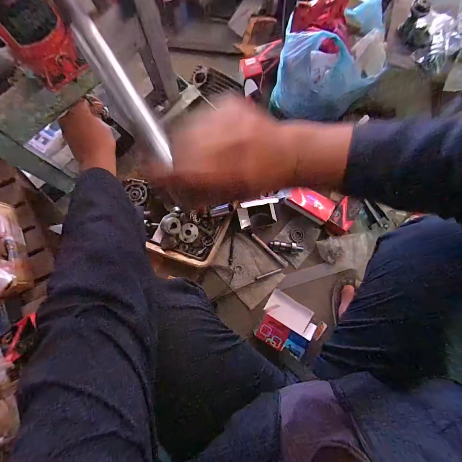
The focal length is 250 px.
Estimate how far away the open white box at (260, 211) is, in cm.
66.0
